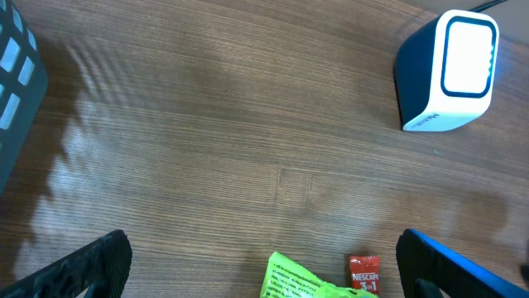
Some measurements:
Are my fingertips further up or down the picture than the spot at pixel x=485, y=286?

up

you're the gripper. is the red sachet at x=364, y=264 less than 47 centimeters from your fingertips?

yes

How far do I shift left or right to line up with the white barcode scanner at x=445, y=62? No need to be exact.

right by 20 centimeters

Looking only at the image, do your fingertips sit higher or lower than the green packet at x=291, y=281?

higher

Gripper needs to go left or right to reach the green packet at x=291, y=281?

right

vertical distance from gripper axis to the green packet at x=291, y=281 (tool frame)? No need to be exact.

down by 14 centimeters

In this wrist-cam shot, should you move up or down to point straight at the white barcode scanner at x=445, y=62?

up

